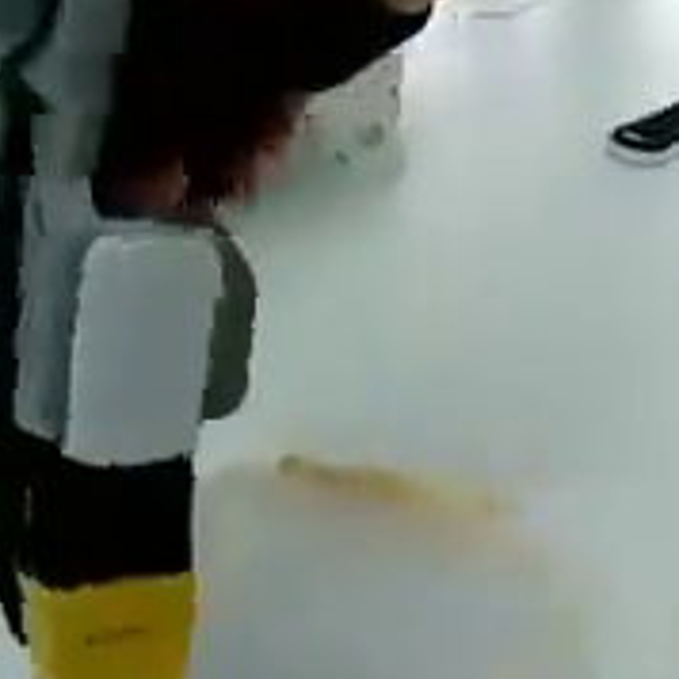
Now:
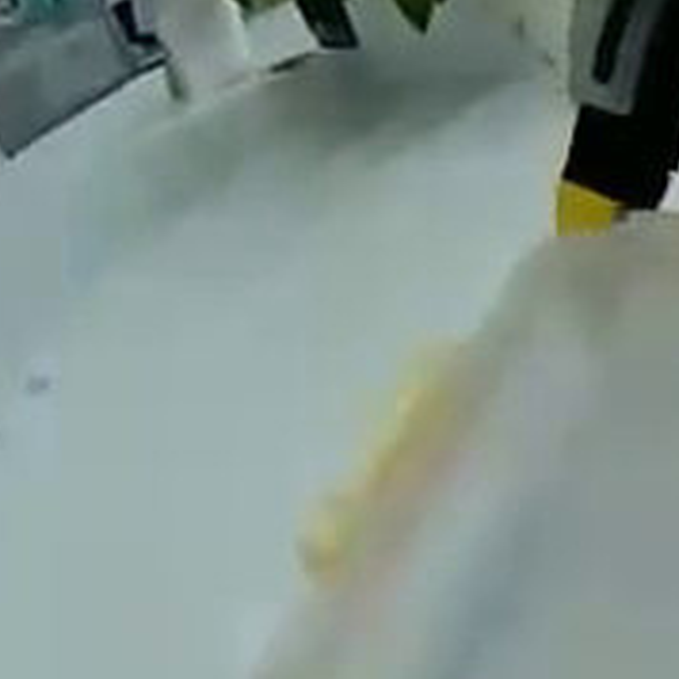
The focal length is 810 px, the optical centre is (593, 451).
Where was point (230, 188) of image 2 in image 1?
hidden
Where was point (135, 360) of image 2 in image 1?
out of view
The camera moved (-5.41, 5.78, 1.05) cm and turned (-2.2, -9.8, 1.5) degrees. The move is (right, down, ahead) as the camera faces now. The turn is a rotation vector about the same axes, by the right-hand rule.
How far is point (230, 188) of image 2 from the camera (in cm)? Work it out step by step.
Same point in image 1: hidden, so can't triangulate
Estimated depth ≈ 47.0 cm
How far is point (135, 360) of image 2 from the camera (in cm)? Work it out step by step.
Same point in image 1: out of view, so can't triangulate
Estimated depth ≈ 33.3 cm
